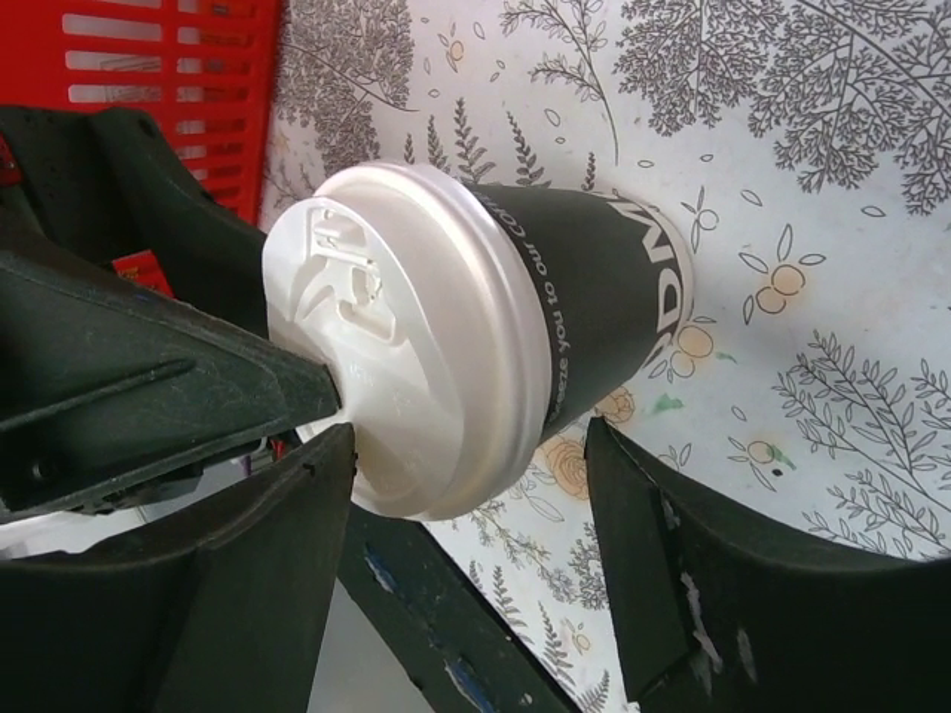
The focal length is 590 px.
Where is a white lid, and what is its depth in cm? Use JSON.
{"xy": [397, 285], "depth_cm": 11.6}
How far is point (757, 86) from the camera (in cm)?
17.0
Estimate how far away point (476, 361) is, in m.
0.117
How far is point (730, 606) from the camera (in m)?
0.067
